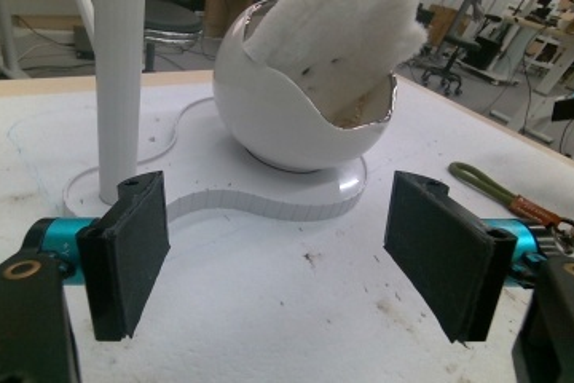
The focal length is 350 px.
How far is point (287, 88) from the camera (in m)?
0.204
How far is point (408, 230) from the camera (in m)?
0.100
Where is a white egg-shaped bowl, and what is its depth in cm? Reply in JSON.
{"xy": [300, 104], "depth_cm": 20.7}
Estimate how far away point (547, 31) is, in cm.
225.2
